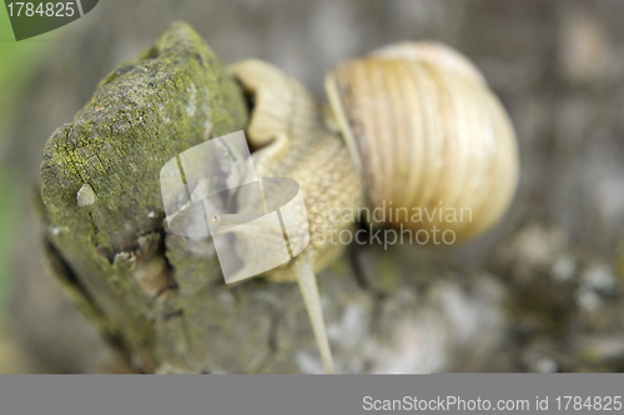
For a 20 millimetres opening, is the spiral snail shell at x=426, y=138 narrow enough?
no
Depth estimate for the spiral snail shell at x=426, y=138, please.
9.9 centimetres
